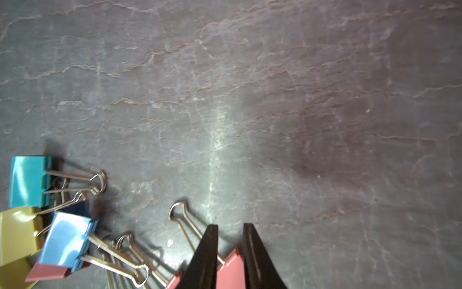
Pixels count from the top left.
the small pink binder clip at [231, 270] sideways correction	Right 2 millimetres.
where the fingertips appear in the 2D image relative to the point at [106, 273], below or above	Above.
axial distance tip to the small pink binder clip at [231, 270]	14 millimetres.
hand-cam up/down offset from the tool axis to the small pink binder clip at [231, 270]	Down 61 millimetres.
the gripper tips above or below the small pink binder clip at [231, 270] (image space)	Above.
